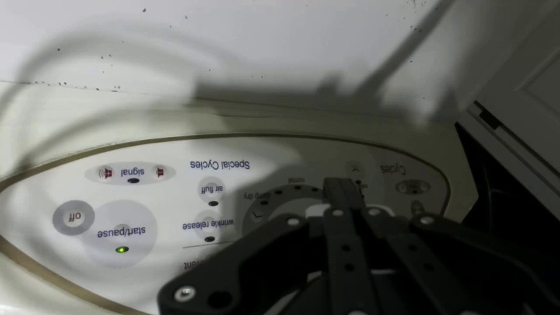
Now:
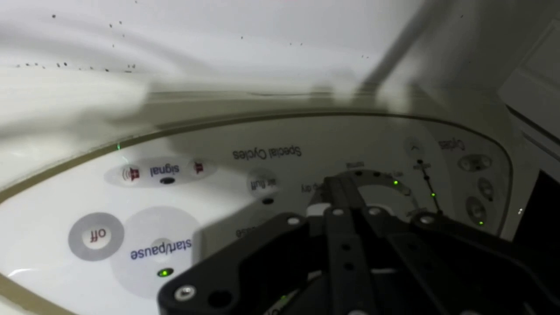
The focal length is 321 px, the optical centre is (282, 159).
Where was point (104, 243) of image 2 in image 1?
[79, 223]
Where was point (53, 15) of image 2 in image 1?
[58, 49]
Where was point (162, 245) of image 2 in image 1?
[122, 229]
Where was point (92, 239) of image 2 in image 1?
[70, 220]
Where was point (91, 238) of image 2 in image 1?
[69, 218]
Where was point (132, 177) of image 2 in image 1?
[106, 176]
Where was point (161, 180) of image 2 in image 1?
[128, 180]
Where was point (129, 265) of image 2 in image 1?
[95, 241]
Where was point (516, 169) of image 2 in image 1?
[453, 196]
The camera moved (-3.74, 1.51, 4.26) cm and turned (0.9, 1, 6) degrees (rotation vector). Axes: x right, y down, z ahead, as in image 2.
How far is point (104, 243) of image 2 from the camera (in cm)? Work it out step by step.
Match in image 1: (79, 223)
Lens distortion: small
With the camera's turn undone = (79, 223) rotated by (-0.9, -1, -6) degrees = (79, 251)
Parallax in x = 79 - 104 = -25 px
Pixels from centre = 79 - 282 = -203 px
Depth = (focal length * move right - pixels from centre * move ahead) / parallax = (321 * (-3.74) - (-203) * 4.26) / (-25) = (-1200.54 - (-864.78)) / (-25) = -335.76 / (-25) = 13.4 cm
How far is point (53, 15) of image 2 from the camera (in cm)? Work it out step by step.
Match in image 1: (58, 49)
Lens distortion: small
With the camera's turn undone = (58, 49) rotated by (-0.9, -1, -6) degrees = (41, 78)
Parallax in y = 78 - 15 = 63 px
Pixels from centre = 78 - 159 = -81 px
Depth = (focal length * move down - pixels from centre * move ahead) / parallax = (321 * 1.51 - (-81) * 4.26) / 63 = (484.71 - (-345.06)) / 63 = 829.77 / 63 = 13.2 cm
